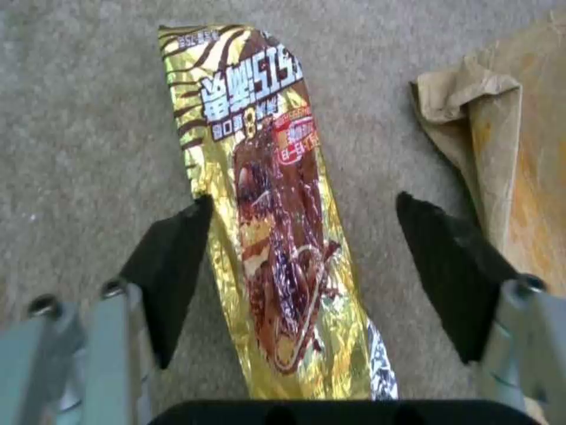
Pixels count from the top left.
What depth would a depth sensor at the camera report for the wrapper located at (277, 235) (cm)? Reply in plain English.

The wrapper located at (277, 235) sits 13.5 centimeters from the camera.

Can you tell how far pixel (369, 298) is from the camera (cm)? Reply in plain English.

The image puts pixel (369, 298) at a depth of 15.4 centimeters.

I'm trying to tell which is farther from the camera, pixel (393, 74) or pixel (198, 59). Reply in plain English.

Between pixel (393, 74) and pixel (198, 59), the one lying at greater depth is pixel (393, 74).

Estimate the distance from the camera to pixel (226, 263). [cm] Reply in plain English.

The distance from the camera to pixel (226, 263) comes out to 13.2 centimeters.

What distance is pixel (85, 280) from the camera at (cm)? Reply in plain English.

The camera is separated from pixel (85, 280) by 12.8 centimeters.

